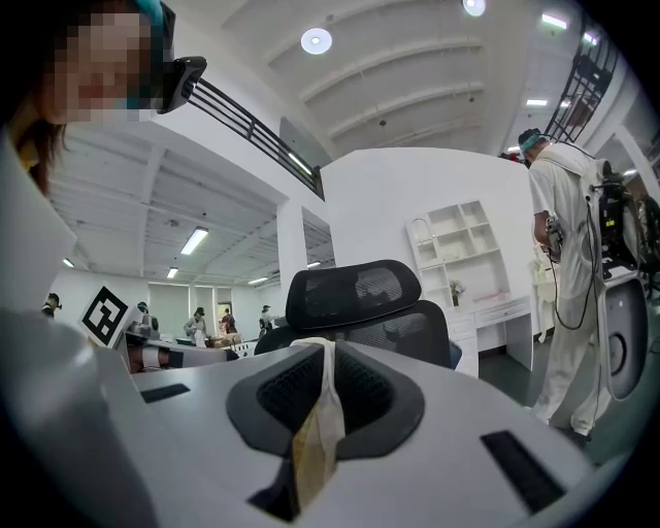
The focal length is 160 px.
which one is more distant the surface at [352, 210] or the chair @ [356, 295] the surface at [352, 210]
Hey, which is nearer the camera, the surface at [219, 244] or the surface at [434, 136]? the surface at [219, 244]
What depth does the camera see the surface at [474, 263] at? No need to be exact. 1.4 meters
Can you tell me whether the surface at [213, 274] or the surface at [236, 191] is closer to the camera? the surface at [236, 191]
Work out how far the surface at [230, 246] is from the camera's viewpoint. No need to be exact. 3.1 meters
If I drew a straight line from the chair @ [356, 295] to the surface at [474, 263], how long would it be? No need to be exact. 1.8 meters
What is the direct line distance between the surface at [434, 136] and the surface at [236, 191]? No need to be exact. 5.6 meters
